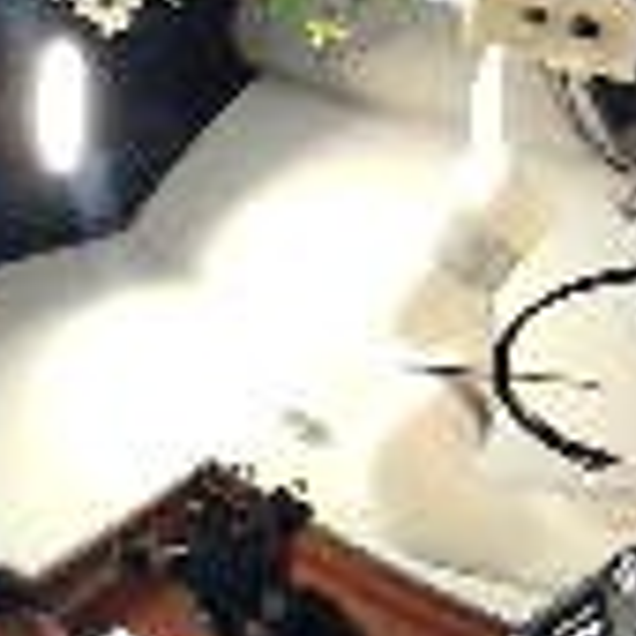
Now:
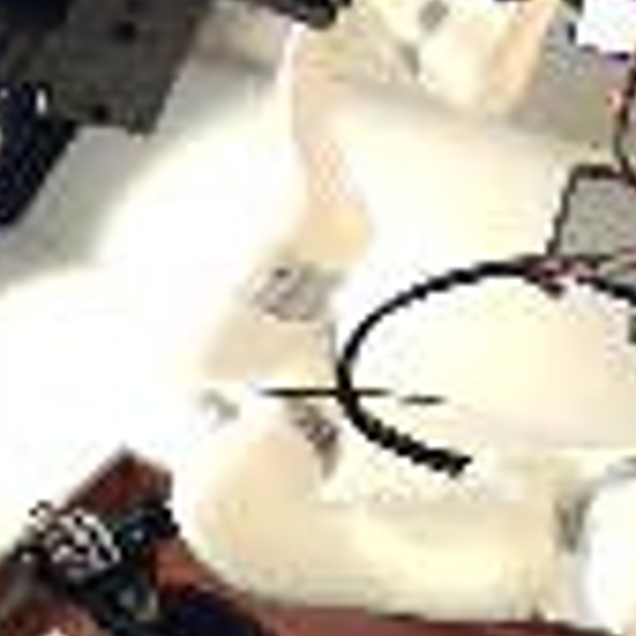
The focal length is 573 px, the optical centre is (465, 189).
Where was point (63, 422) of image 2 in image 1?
[154, 422]
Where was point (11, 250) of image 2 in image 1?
[118, 258]
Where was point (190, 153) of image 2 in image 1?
[306, 178]
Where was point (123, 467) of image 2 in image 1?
[207, 473]
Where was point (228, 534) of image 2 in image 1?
[369, 504]
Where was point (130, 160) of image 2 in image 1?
[240, 182]
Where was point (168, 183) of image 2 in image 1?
[279, 205]
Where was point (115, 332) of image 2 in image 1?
[214, 343]
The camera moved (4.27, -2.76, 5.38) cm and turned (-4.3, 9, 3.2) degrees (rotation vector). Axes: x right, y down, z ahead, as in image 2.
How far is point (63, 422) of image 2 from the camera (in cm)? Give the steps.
Match in image 1: (154, 422)
Lens distortion: too large to triangulate
Depth ≈ 164.7 cm
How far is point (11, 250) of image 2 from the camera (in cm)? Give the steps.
Match in image 1: (118, 258)
Lens distortion: too large to triangulate
Depth ≈ 215.8 cm
